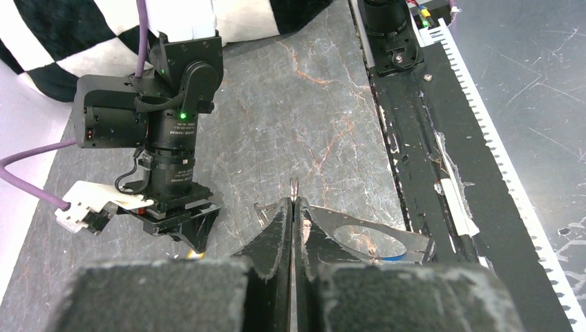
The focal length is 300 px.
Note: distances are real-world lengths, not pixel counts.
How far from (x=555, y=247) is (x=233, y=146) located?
0.434 meters

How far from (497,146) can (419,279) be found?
397 millimetres

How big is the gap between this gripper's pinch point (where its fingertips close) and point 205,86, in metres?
0.205

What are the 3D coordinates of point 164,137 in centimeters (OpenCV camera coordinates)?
(-14.2, -3.1, 31.7)

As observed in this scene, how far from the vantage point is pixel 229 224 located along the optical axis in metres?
0.437

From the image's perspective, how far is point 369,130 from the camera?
427mm

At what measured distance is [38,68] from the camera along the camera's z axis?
1.979ft

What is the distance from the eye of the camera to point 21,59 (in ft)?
1.987

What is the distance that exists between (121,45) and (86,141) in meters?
0.385

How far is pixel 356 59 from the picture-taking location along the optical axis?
1.613ft

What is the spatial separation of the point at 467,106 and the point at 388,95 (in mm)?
106

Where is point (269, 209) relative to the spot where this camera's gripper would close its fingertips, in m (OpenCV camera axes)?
(-0.037, 0.038, 0.255)

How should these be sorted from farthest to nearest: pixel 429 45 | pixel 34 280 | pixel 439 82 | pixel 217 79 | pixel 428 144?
1. pixel 34 280
2. pixel 429 45
3. pixel 439 82
4. pixel 428 144
5. pixel 217 79

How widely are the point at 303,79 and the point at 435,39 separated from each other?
0.216m

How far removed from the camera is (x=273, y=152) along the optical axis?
467 millimetres

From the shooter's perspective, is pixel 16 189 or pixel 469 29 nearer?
pixel 469 29

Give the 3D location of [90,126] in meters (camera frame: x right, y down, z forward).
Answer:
(-0.191, -0.037, 0.272)

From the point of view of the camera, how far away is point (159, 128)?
1.029 feet

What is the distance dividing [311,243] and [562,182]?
361 mm

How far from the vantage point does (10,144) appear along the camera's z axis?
623 mm

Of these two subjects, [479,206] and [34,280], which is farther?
[34,280]

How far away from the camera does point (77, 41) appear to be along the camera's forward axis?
55.1cm

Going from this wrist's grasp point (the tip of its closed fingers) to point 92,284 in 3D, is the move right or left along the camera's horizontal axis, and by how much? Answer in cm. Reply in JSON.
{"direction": "left", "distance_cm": 2.0}

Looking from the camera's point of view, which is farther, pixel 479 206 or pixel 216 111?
pixel 216 111

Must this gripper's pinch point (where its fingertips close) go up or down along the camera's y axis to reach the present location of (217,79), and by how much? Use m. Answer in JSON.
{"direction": "up", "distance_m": 0.109}

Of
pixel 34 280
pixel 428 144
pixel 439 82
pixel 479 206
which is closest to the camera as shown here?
pixel 479 206

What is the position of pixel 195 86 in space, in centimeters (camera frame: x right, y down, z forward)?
(-10.1, -8.0, 29.6)
